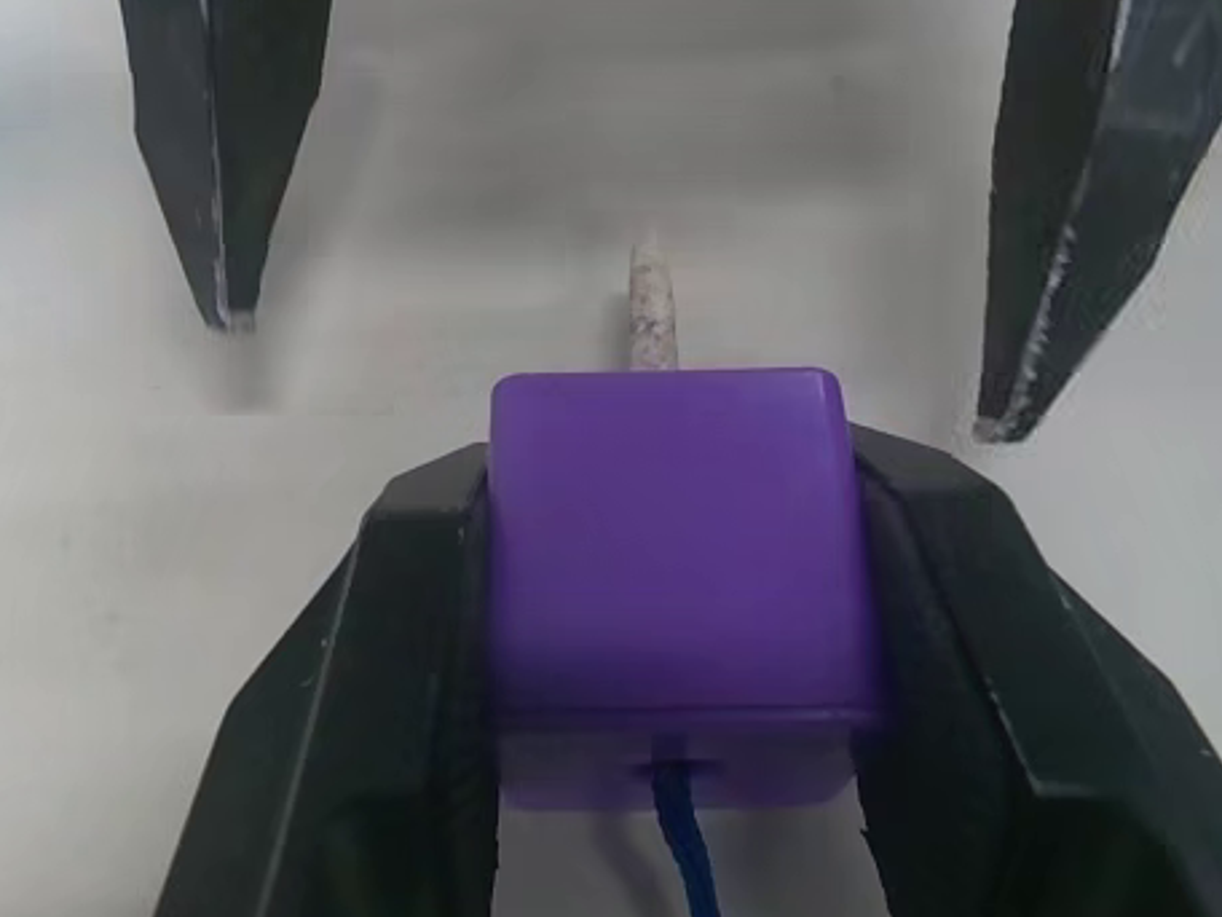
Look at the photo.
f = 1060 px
Prompt: In this image, is the purple block at (x=684, y=575) narrower than 1 cm? Write 1 for yes and 0 for no.
Response: 0

Prompt: What's the depth to the purple block at (x=684, y=575), in cm?
Response: 7.6 cm.

